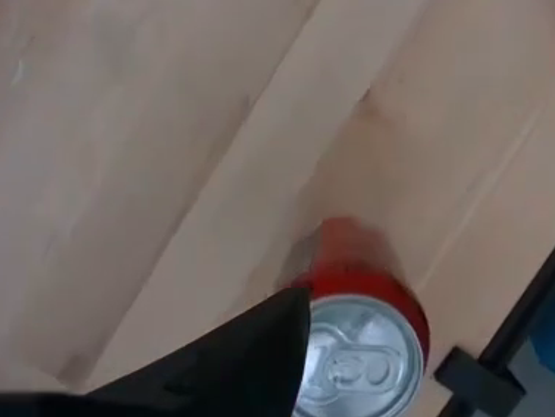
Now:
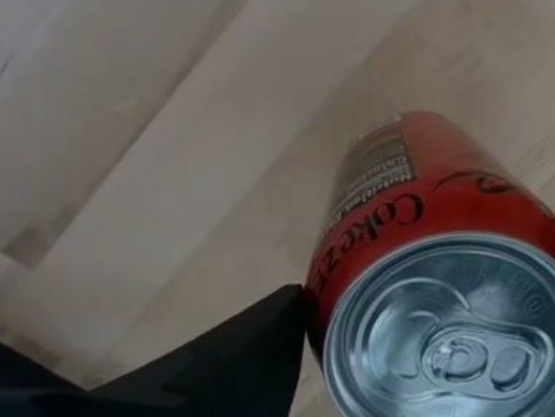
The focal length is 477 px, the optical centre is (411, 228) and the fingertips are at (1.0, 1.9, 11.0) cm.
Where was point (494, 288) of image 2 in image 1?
[364, 325]
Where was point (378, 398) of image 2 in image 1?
[306, 404]
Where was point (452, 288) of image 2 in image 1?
[337, 328]
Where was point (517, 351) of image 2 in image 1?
[381, 361]
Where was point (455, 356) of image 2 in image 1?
[344, 368]
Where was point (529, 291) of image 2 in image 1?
[384, 325]
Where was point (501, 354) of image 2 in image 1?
[371, 364]
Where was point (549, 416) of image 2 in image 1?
[409, 399]
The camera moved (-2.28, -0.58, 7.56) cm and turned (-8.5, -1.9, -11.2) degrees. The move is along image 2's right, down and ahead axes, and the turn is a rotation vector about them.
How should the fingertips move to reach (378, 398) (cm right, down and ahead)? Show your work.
In image 1: (306, 404)
Lens distortion: small
With the camera's turn undone = (306, 404) rotated by (8.5, 1.9, 11.2) degrees = (302, 306)
Disparity in y = 306 - 398 = -92 px
Pixels from centre = 306 - 228 = 78 px
Depth = (focal length × move down - pixels from centre × move ahead) / disparity = (477 × (-0.58) - 78 × 7.56) / (-92) = (-276.66 - 589.68) / (-92) = -866.34 / (-92) = 9.4 cm
Right of the camera = (x - centre x) × depth / focal length = (378 - 411) × 9.4 / 477 = -0.7 cm
Down from the camera = (y - centre y) × depth / focal length = (398 - 228) × 9.4 / 477 = 3.4 cm
From the fingertips = (right, down, depth) - fingertips = (-0.7, 3.4, 9.4) - (1.0, 1.9, 11.0) = (-1.7, 1.5, -1.6) cm
Would the fingertips close on that exact spot? yes
